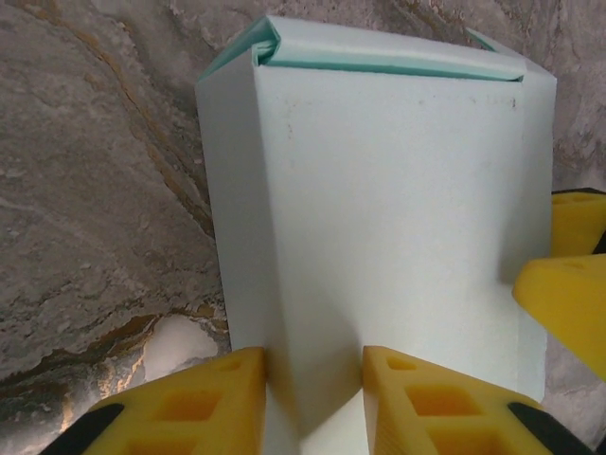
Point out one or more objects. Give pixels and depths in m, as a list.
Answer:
- box (379, 190): 0.091 m

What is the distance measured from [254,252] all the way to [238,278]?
0.052 ft

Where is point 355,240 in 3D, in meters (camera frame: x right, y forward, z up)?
(0.011, 0.089, -0.003)

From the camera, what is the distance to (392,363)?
3.14 inches

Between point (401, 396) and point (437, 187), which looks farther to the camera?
point (437, 187)

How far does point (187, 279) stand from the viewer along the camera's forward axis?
107mm

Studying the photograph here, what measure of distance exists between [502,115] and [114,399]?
0.424 feet

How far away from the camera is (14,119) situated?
0.080m

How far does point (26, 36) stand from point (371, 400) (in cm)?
10.8

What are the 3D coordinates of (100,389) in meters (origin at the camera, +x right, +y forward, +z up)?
(-0.054, 0.097, -0.042)

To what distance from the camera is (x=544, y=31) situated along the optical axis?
219mm

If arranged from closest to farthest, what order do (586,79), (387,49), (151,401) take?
(151,401) < (387,49) < (586,79)

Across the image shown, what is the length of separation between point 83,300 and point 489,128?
4.92 inches

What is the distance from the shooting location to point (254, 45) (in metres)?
0.071

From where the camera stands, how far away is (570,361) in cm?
31.2

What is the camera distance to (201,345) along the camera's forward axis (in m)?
0.112

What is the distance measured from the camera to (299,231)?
3.14 inches

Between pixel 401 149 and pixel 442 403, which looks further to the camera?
pixel 401 149
